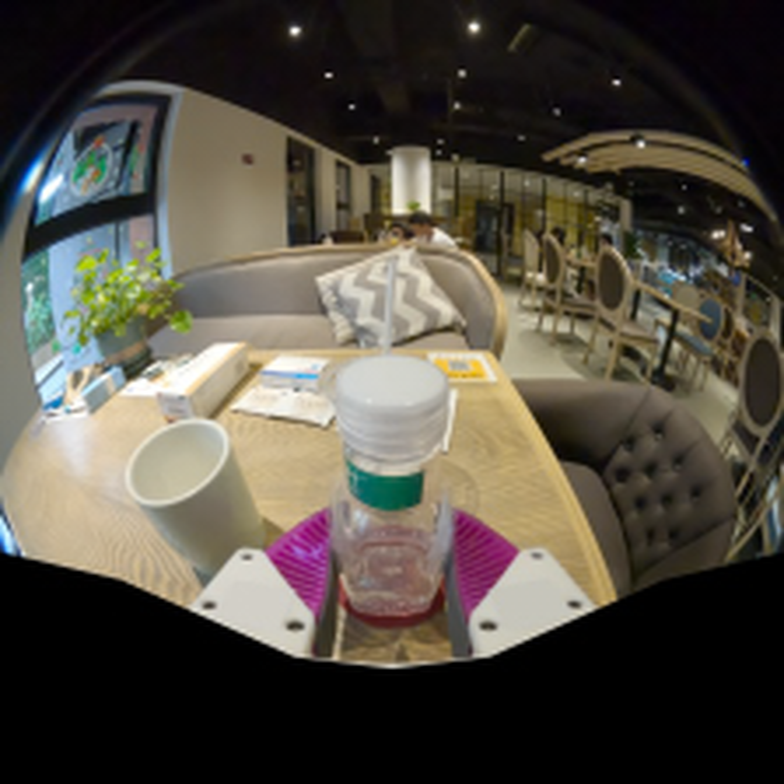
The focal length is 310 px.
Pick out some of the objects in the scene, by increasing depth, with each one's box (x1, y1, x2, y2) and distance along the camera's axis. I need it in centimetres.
1. white cup: [126, 420, 266, 578]; 19.5 cm
2. white tissue box: [259, 357, 329, 392]; 41.6 cm
3. yellow QR code card: [427, 354, 497, 382]; 48.6 cm
4. zigzag patterned pillow: [332, 252, 466, 346]; 111.0 cm
5. gray sofa: [147, 245, 508, 357]; 135.8 cm
6. wooden dining chair: [584, 248, 658, 382]; 164.4 cm
7. wooden dining chair: [536, 234, 595, 343]; 227.0 cm
8. wooden dining chair: [518, 228, 546, 308]; 296.7 cm
9. green potted plant: [623, 231, 644, 259]; 391.7 cm

